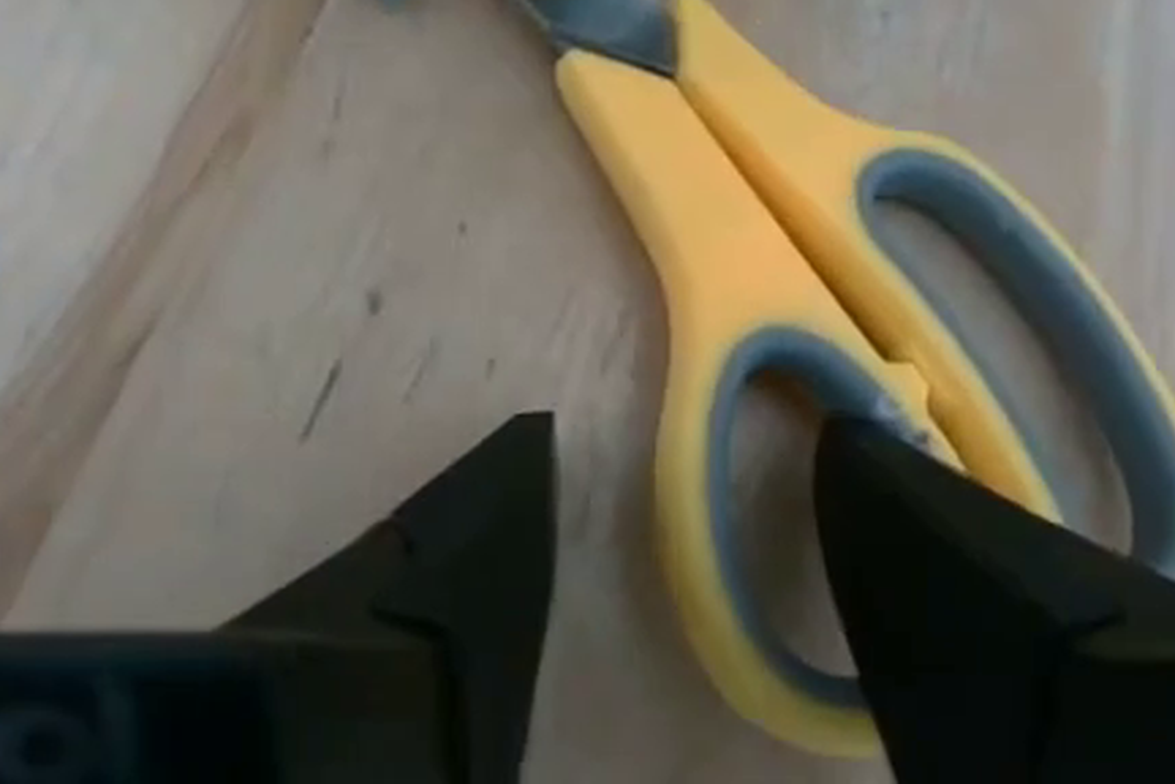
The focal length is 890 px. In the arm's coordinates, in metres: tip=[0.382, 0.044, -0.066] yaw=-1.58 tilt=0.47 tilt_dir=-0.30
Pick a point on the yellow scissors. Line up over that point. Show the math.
Yellow scissors: at (811, 270)
Going straight down, the gripper lands at: (684, 449)
Offset right in the image: about 0.014 m
Offset up in the image: about 0.021 m
Image right, in the arm's axes = (cos(yaw), sin(yaw)) = (cos(-1.58), sin(-1.58)) = (-0.009, -1.000)
Image up, in the arm's axes = (-sin(yaw), cos(yaw)) = (1.000, -0.009)
Move = offset right * image right + offset up * image up = 0.014 * (-0.009, -1.000) + 0.021 * (1.000, -0.009) = (0.021, -0.014) m
Goal = tip + move = (0.382, 0.044) + (0.021, -0.014) = (0.403, 0.030) m
Distance to move = sqrt(0.021^2 + (-0.014)^2) = 0.025 m
Lined up already (within 0.02 m)? 0.025 >= 0.02, so no
